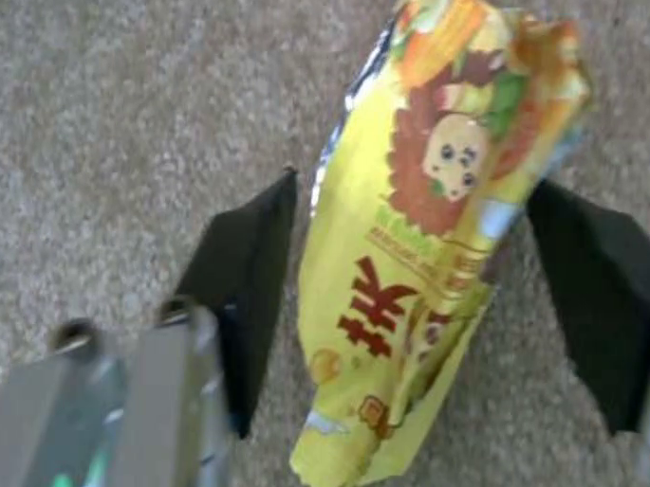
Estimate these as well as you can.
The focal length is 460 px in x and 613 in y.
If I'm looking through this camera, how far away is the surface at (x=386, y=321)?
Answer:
About 120 millimetres
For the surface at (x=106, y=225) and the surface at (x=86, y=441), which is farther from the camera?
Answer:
The surface at (x=106, y=225)
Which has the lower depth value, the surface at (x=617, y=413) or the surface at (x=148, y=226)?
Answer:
The surface at (x=617, y=413)
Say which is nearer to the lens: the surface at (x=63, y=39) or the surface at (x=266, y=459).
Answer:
The surface at (x=266, y=459)
